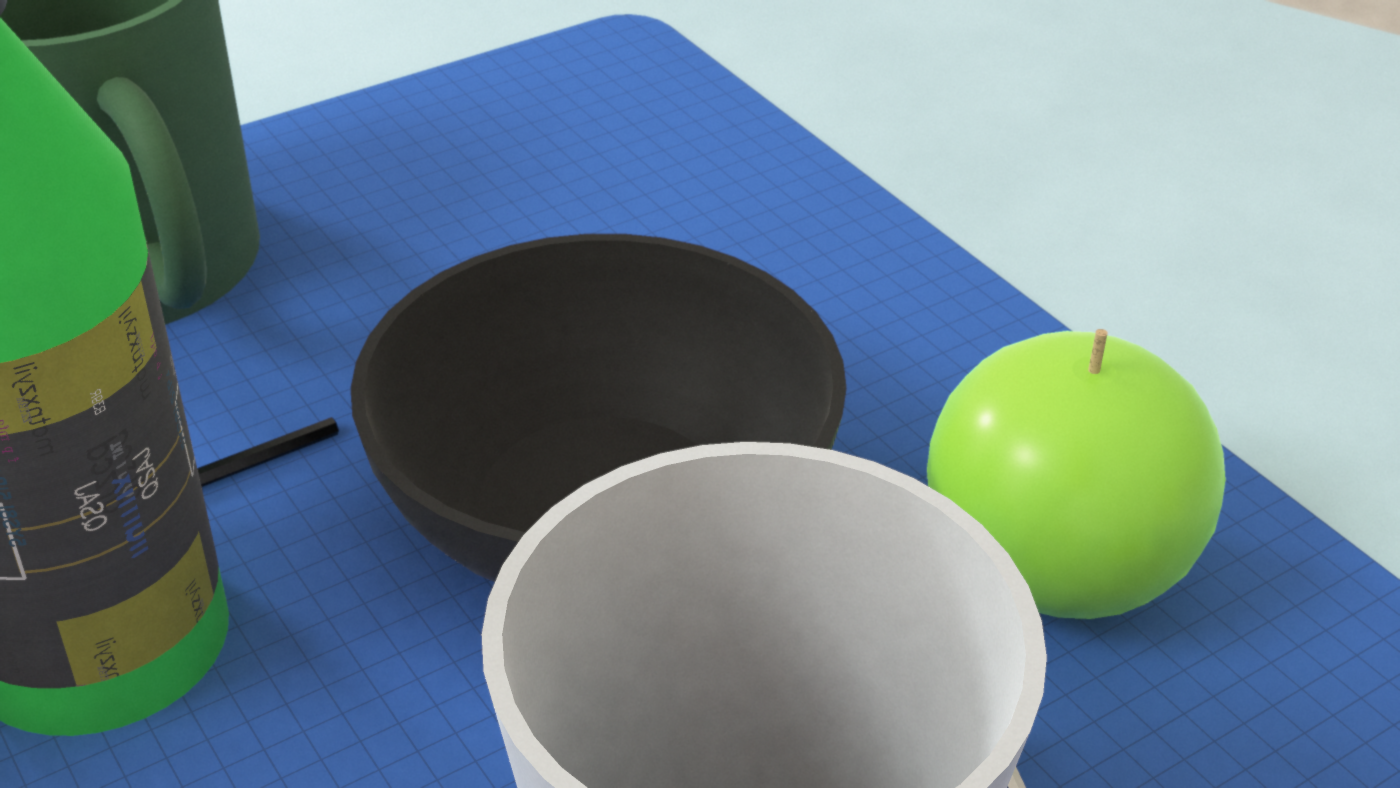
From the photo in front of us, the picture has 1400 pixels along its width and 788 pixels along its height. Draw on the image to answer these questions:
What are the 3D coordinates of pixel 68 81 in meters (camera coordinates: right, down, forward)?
(-0.151, -0.075, 0.432)

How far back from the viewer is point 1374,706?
1.271 ft

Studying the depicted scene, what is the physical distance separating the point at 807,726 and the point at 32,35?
0.31 m

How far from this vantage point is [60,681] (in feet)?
1.20

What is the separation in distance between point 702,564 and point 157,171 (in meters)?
0.19

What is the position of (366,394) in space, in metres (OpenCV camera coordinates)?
(-0.074, 0.000, 0.400)

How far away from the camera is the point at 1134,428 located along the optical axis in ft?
1.22

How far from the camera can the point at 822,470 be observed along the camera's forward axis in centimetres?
29.7

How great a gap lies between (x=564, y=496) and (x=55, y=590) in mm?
122

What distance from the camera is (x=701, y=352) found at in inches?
17.60

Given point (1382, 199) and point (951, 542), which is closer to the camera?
point (951, 542)

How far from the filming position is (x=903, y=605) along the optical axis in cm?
30.1

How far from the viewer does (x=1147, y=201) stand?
21.19 inches

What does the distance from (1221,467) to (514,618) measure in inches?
7.03

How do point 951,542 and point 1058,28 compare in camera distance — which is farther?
point 1058,28

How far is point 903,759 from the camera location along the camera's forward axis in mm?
314

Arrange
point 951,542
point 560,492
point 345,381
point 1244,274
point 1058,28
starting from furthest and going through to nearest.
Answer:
1. point 1058,28
2. point 1244,274
3. point 345,381
4. point 560,492
5. point 951,542
